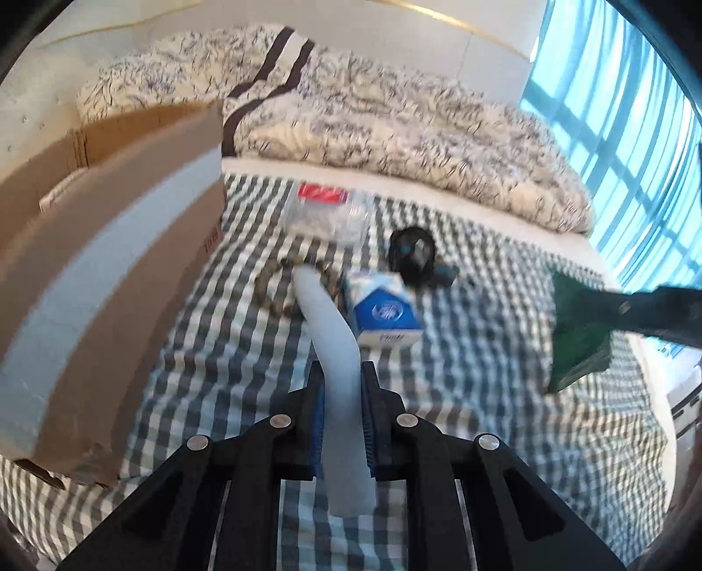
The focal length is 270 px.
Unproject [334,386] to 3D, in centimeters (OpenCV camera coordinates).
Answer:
(-0.3, 3.7, 11.5)

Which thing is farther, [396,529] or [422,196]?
[422,196]

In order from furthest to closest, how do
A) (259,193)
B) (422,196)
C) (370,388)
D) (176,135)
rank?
(422,196), (259,193), (176,135), (370,388)

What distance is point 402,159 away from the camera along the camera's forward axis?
0.431 metres

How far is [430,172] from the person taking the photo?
44.2 centimetres

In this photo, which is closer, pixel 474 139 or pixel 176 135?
pixel 176 135

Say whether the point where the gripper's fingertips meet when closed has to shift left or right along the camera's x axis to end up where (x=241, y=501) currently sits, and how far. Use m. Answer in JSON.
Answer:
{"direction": "left", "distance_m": 0.022}

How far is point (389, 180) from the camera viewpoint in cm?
45.7

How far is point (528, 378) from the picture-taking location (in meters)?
0.212

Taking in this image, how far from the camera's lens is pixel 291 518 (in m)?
0.116

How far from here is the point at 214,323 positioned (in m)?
0.201

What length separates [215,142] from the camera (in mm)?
180

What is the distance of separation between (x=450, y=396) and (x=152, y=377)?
0.227 metres

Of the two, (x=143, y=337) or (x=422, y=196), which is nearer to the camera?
(x=143, y=337)

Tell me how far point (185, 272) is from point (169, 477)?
16.8cm

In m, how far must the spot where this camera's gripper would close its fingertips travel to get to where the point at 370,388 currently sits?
0.033

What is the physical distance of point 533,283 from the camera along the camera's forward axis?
319 mm

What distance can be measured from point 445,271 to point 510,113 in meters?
0.721

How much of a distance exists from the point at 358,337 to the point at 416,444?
132 millimetres

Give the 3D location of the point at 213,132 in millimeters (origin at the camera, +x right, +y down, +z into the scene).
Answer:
(-103, -136, 170)

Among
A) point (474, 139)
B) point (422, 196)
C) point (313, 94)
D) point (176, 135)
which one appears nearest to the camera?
point (176, 135)

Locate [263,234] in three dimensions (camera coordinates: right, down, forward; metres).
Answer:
(-0.086, -0.074, 0.287)

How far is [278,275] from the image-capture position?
25.0 cm

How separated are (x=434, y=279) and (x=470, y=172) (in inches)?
12.86

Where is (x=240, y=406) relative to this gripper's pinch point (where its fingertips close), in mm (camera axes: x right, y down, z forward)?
(-67, 36, 33)

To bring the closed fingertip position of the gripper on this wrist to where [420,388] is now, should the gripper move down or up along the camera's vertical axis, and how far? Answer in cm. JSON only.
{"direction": "down", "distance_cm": 3.1}

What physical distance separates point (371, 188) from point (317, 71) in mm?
592
